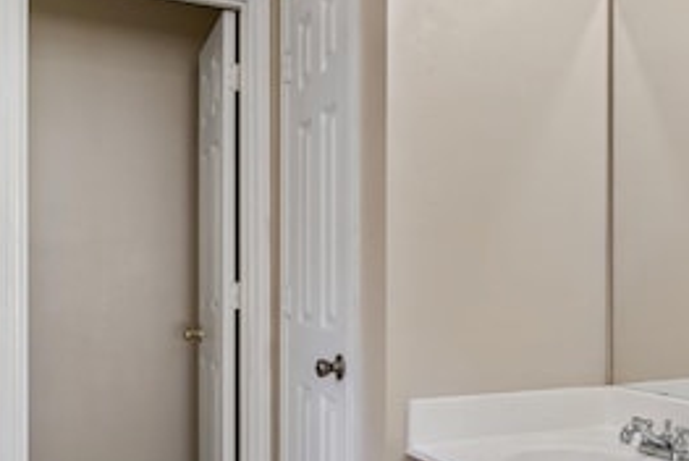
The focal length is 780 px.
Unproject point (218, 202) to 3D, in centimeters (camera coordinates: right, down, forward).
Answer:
(-41, -9, 291)

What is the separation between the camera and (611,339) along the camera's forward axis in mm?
1910

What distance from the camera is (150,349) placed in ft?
11.6

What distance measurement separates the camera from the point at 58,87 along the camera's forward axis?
137 inches

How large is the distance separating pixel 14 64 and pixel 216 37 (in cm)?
70

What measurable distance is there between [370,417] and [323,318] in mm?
427

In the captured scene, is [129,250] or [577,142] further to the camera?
[129,250]

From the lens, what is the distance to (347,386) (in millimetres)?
1961

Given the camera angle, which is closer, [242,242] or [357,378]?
[357,378]

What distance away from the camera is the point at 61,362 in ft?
11.3

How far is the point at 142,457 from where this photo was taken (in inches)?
138

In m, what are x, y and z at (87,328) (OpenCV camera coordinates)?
(-1.00, 0.41, 3.48)

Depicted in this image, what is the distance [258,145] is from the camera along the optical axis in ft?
8.75

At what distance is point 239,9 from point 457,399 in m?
1.61

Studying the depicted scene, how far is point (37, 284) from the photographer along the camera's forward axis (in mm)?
3442

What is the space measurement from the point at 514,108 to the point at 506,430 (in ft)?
2.53

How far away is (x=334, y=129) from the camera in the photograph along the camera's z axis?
2.13m

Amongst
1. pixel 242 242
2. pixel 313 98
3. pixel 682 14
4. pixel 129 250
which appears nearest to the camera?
pixel 682 14

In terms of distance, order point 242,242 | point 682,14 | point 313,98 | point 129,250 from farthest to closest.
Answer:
point 129,250, point 242,242, point 313,98, point 682,14

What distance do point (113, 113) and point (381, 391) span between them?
2190mm

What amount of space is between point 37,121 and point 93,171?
0.26 meters

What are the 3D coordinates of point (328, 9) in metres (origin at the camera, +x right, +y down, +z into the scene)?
(-0.02, -0.59, 2.22)
